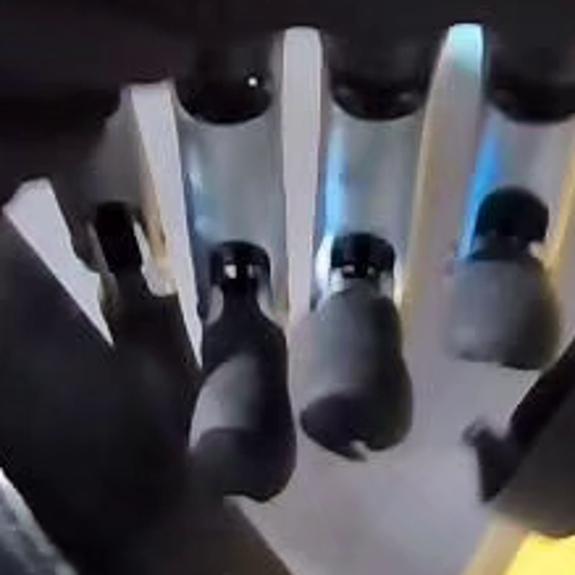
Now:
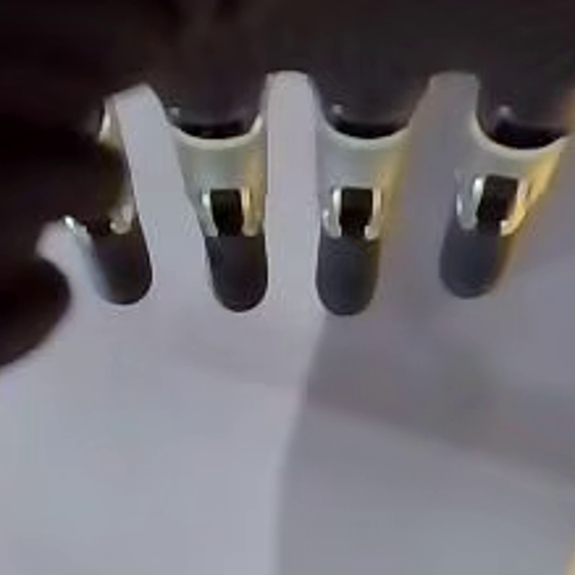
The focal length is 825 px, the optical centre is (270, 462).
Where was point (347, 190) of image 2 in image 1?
on the gripper
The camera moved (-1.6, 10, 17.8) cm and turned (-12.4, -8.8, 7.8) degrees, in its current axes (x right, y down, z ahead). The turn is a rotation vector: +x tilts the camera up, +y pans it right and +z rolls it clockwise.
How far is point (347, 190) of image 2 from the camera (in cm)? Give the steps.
Same point in image 1: it moves with the camera, so can't triangulate
Estimated depth ~ 14.7 cm
